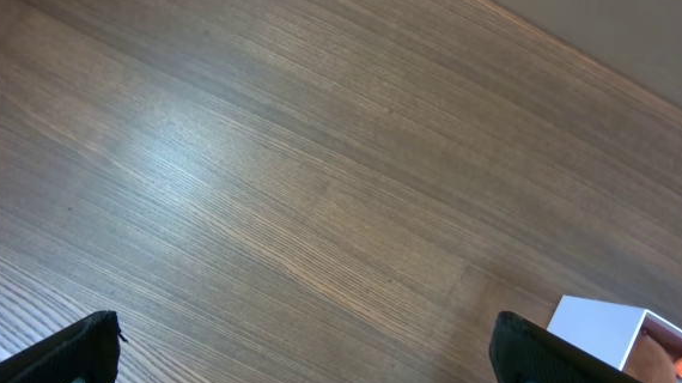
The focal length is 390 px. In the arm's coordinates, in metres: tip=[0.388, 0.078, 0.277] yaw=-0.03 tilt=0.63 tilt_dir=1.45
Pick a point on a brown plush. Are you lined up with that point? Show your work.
Brown plush: at (649, 366)
Going straight down, the gripper lands at: (286, 277)
Error right in the image ≈ 0.291 m
Error up in the image ≈ -0.064 m
Image right, in the arm's axes = (cos(yaw), sin(yaw)) = (cos(-0.03), sin(-0.03)) = (1.000, -0.030)
Image up, in the arm's axes = (-sin(yaw), cos(yaw)) = (0.030, 1.000)
Move = error right × image right + error up × image up = 0.291 × (1.000, -0.030) + (-0.064) × (0.030, 1.000) = (0.289, -0.073) m
Target = tip + move = (0.388, 0.078) + (0.289, -0.073) = (0.677, 0.005) m
Distance to move = √(0.289² + (-0.073)²) = 0.298 m
Lined up (within 0.02 m)? 0.298 ≥ 0.02, so no
